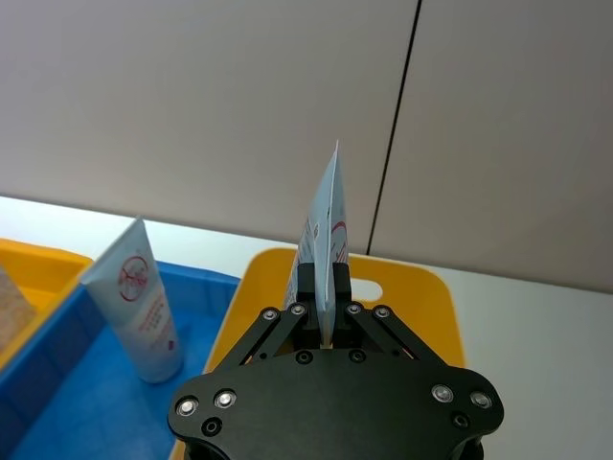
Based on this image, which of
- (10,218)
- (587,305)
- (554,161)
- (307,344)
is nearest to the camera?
(307,344)

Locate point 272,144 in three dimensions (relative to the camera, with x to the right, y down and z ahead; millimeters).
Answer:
(-46, -110, 490)

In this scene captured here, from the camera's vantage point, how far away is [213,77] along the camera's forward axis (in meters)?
0.445

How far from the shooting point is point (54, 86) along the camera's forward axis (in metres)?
0.489

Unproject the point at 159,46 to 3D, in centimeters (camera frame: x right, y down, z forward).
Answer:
(-17.2, -21.1, 43.2)

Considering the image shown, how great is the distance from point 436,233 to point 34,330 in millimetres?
494

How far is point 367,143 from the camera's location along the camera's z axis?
469 millimetres

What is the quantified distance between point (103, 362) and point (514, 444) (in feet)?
1.436

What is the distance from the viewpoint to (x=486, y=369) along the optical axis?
0.440 meters

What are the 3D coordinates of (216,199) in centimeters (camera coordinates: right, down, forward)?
(-13.7, -4.3, 56.5)

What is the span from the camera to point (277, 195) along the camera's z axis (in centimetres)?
54.2

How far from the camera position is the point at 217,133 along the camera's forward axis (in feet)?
1.616

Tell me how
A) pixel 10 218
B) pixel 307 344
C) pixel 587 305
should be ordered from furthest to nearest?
pixel 10 218
pixel 587 305
pixel 307 344

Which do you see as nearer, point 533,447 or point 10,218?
point 533,447

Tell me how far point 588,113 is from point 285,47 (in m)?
0.338

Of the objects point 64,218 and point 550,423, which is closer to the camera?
point 550,423

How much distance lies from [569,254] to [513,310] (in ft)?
0.399

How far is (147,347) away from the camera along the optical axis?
34.1 cm

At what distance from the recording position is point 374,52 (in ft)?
1.312

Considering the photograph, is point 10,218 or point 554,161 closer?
point 554,161

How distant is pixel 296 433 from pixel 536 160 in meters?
0.470

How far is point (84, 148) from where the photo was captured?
54.4cm

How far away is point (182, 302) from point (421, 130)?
350 mm
